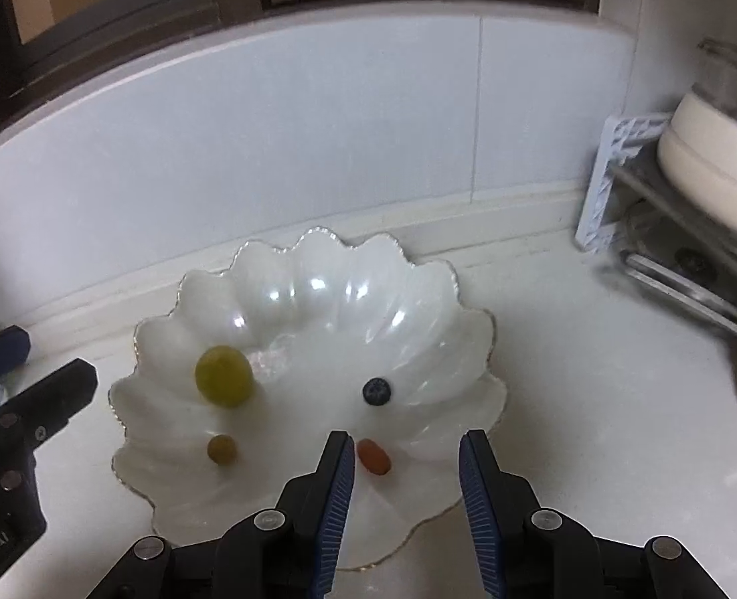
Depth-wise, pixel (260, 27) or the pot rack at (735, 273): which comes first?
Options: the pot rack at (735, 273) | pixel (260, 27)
the pot rack at (735, 273)
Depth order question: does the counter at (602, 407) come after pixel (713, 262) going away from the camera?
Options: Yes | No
No
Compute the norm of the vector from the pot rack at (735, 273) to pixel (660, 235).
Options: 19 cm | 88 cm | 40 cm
19 cm
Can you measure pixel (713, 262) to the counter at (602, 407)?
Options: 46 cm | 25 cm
25 cm
